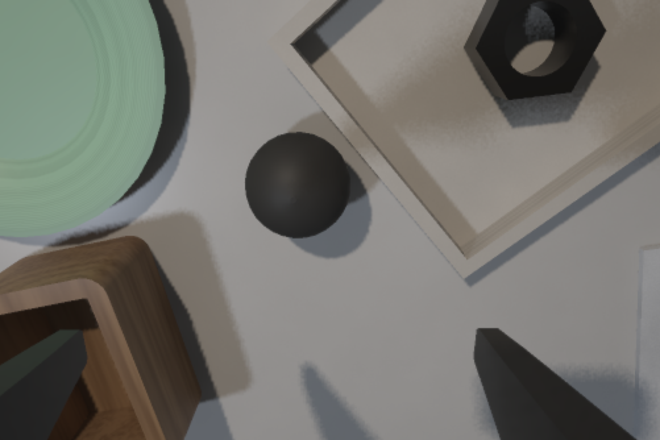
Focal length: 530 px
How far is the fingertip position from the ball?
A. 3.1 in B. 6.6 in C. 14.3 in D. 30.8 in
A

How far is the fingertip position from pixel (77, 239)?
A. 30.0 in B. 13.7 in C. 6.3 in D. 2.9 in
C

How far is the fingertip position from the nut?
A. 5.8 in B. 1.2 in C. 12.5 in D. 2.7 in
A

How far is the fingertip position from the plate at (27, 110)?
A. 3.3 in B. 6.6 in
B

